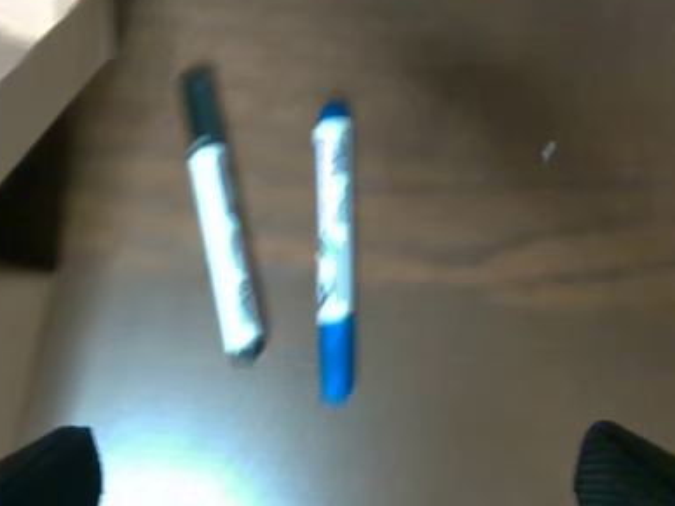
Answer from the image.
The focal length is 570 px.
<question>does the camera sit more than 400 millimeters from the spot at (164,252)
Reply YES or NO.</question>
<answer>NO</answer>
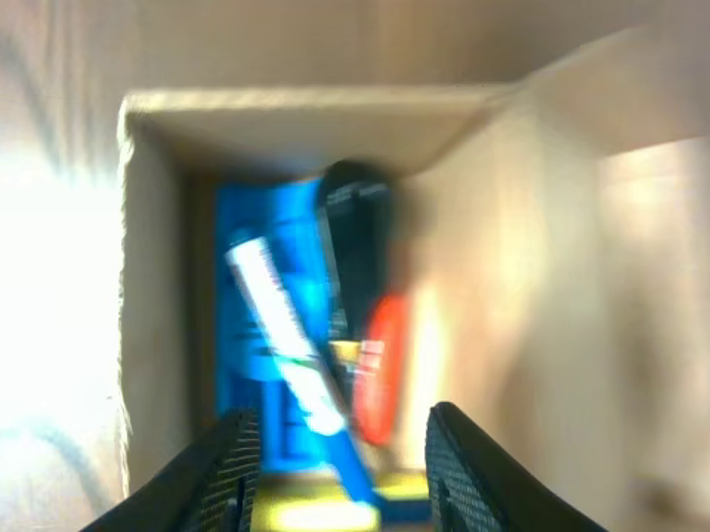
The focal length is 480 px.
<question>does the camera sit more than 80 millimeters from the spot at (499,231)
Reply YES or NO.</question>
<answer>YES</answer>
